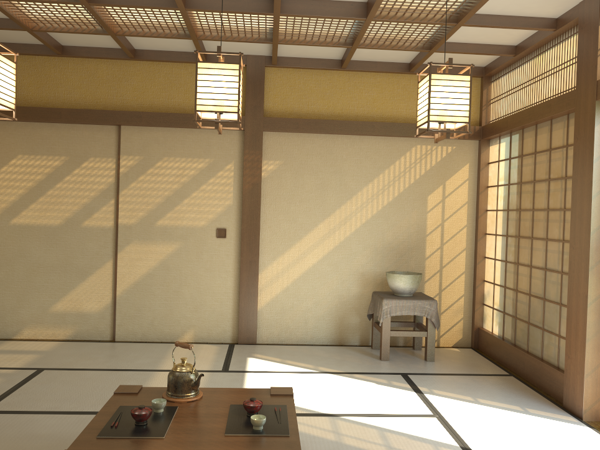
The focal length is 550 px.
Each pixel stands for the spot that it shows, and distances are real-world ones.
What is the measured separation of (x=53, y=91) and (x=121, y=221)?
1491 millimetres

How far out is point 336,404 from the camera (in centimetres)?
399

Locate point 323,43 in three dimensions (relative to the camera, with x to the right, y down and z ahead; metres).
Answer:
(0.21, -1.64, 4.97)

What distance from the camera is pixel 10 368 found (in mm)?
4619

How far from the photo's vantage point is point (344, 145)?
582cm

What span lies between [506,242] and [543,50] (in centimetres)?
179

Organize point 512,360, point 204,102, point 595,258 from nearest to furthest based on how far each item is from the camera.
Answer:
point 204,102, point 595,258, point 512,360

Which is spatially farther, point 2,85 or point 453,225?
point 453,225

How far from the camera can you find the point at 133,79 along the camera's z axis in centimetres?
568

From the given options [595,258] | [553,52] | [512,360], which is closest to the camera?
[595,258]

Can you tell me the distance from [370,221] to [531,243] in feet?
5.44

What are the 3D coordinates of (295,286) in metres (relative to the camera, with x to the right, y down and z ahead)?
(-0.05, 0.65, 5.83)

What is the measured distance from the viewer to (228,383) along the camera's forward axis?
442 centimetres

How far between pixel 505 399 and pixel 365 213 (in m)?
2.36

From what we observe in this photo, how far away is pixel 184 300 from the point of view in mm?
5764

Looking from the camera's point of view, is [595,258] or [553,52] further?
[553,52]

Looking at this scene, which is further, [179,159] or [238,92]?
[179,159]

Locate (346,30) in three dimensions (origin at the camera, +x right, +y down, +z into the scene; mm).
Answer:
(404, -1705, 4829)

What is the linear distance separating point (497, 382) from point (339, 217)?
7.29ft

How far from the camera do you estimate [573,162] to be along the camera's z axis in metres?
4.05

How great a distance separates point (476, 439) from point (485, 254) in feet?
9.07

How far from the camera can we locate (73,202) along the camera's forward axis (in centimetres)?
570

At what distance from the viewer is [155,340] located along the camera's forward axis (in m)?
5.76
